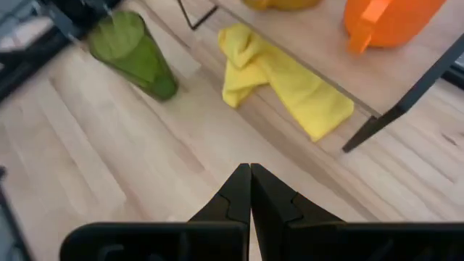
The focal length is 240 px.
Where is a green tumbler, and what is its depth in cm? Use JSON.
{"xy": [134, 54], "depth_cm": 33.3}
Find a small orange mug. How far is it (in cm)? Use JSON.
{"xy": [388, 22], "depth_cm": 21.9}
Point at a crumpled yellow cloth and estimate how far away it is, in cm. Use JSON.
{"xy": [279, 75], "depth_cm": 43.2}
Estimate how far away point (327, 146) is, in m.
0.388
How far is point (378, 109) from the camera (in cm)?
25.0
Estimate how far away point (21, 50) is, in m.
0.524
